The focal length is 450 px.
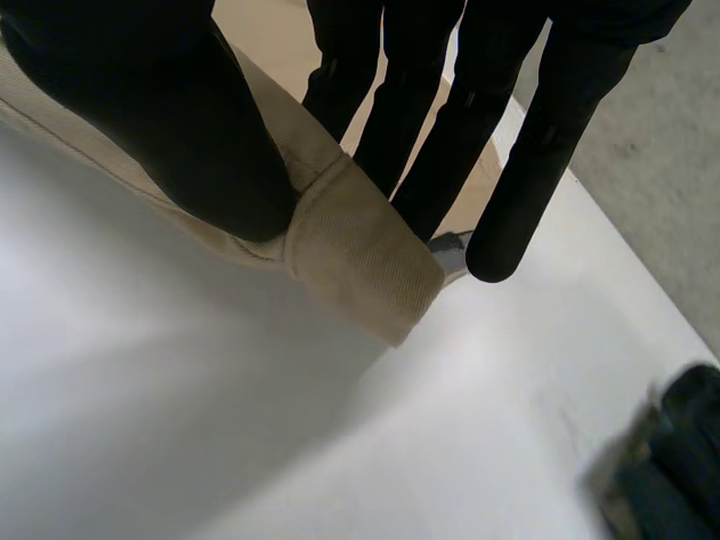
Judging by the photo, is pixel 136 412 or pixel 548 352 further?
pixel 548 352

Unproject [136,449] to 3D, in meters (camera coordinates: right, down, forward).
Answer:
(-0.085, 0.068, 0.169)

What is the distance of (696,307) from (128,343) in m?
0.67

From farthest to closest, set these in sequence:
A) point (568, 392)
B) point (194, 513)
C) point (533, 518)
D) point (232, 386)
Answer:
1. point (568, 392)
2. point (533, 518)
3. point (232, 386)
4. point (194, 513)

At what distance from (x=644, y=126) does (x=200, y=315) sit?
0.62m

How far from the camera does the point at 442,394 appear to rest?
0.886 ft

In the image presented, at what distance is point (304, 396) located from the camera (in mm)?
220

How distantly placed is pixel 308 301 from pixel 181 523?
0.398 ft

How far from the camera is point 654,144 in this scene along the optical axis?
58.3cm

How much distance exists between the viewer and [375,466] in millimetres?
221

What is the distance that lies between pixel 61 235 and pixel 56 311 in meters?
0.04

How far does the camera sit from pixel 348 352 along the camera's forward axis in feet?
0.82

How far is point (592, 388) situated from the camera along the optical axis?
363 mm

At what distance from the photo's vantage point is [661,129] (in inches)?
22.60

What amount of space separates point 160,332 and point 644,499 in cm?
29.2

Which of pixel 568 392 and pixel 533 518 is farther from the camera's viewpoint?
pixel 568 392

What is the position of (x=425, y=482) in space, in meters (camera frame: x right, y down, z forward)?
(0.033, 0.109, 0.231)

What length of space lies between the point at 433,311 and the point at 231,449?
0.536 feet

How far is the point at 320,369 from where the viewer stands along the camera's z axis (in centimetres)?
23.3

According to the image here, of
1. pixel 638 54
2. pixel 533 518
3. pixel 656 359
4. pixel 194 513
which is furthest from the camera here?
pixel 638 54

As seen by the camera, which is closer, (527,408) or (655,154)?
(527,408)

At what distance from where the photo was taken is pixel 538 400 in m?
0.32

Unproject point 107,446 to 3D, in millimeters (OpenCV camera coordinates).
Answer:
(-94, 66, 165)
